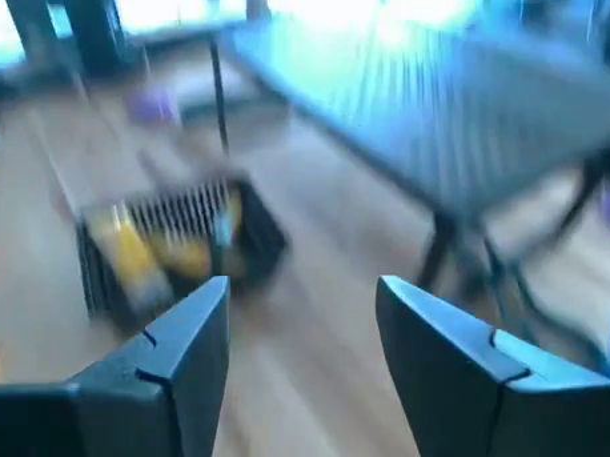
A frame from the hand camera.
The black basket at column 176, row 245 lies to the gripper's left.
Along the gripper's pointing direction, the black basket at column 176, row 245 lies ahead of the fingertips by 24.3 centimeters.
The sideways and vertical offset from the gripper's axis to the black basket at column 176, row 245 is 9.2 centimeters to the left and 9.8 centimeters down.
